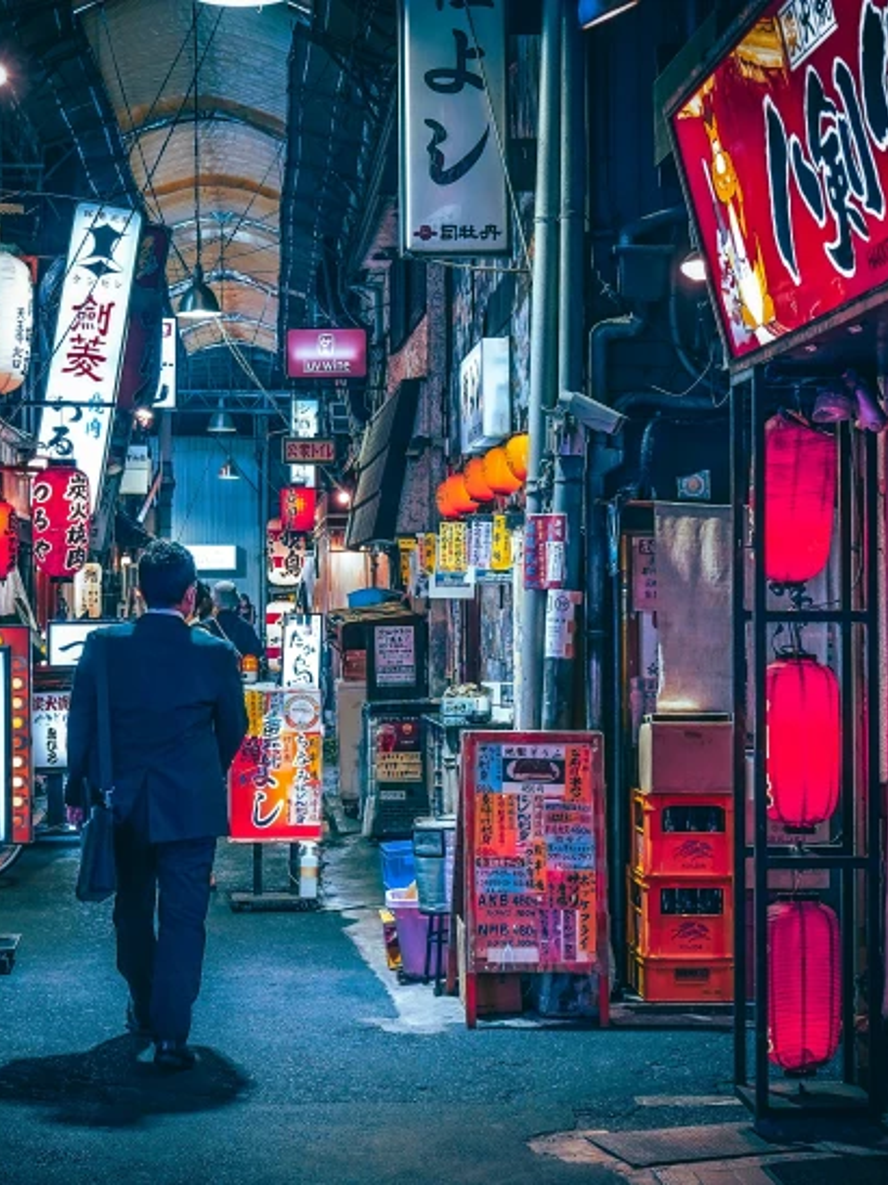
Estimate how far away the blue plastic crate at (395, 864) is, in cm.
1236.7
